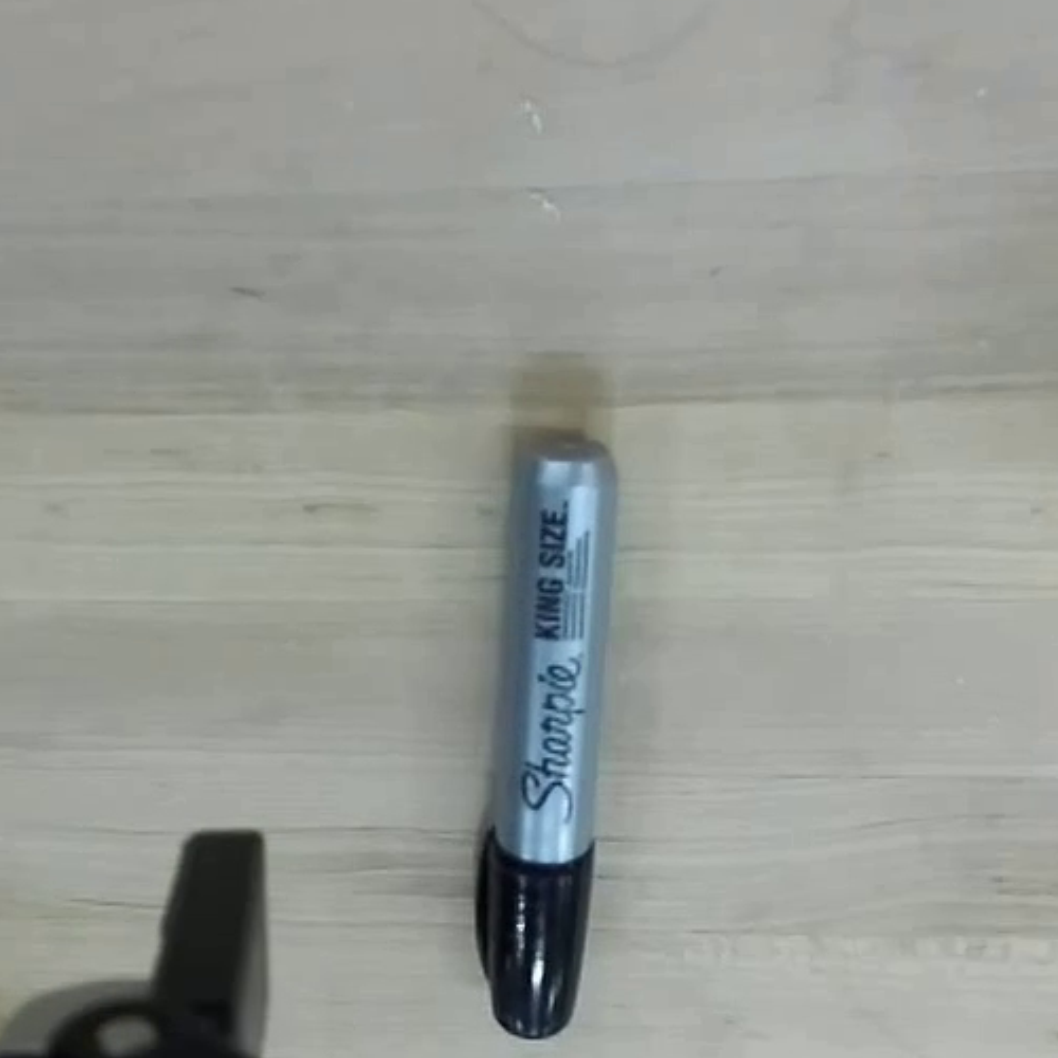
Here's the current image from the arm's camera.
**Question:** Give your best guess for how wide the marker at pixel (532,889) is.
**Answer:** Approx. 2.1 centimetres.

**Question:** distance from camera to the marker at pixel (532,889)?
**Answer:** Approx. 34.2 centimetres.

